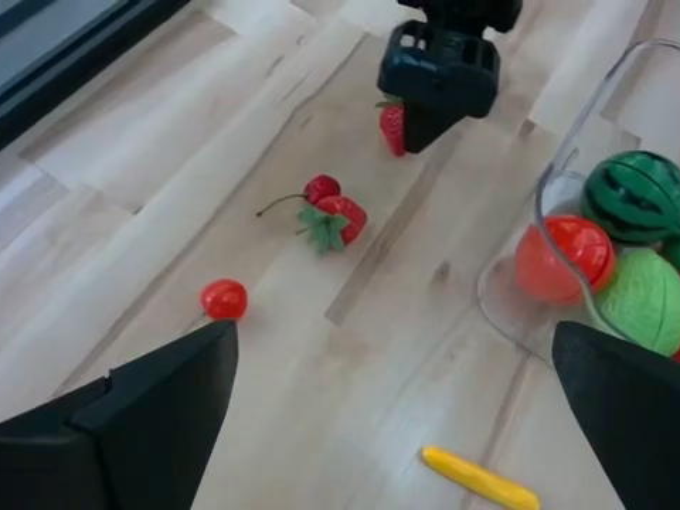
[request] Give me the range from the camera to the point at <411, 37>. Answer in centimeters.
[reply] 21.0 centimeters
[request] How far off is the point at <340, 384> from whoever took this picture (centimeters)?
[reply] 25.8 centimeters
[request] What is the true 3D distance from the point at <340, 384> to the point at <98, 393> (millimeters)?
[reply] 199 millimeters
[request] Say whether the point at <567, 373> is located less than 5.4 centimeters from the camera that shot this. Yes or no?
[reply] No
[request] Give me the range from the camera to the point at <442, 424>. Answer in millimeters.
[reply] 254 millimeters
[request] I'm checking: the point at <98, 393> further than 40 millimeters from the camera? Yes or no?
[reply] Yes
